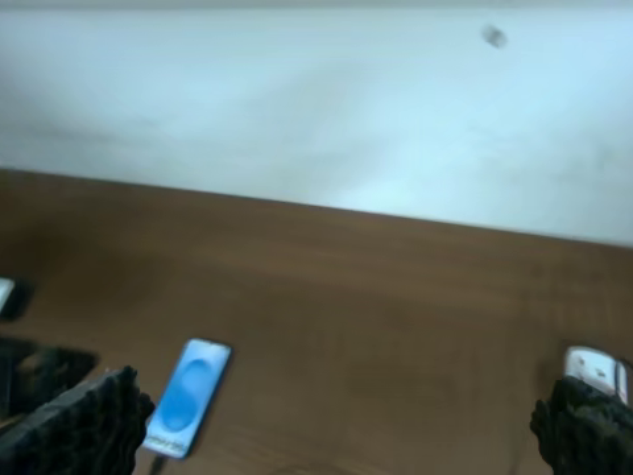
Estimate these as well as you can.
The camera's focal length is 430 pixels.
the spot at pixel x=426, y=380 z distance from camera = 22 inches.
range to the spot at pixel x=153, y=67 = 23 inches.
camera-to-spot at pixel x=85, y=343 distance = 28 inches.
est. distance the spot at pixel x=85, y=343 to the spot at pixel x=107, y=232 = 9 inches.
